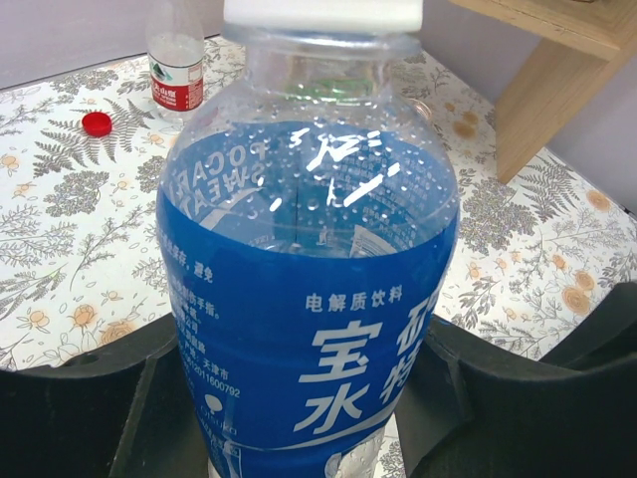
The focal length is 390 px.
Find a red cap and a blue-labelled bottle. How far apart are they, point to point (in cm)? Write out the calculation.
Red cap: pixel (97, 123), depth ≈ 46.3 cm
Blue-labelled bottle: pixel (309, 229), depth ≈ 6.0 cm
Difference in the image plane ≈ 29.2 cm
Depth difference = 46.3 - 6.0 = 40.3 cm
Straight-line distance = √(difference in the image plane² + depth difference²) = √(29.2² + 40.3²) = 49.8 cm
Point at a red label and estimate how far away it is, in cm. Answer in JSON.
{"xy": [179, 96], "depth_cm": 46.6}
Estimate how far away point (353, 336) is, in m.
0.064
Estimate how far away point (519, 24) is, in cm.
40.6
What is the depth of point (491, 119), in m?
0.662
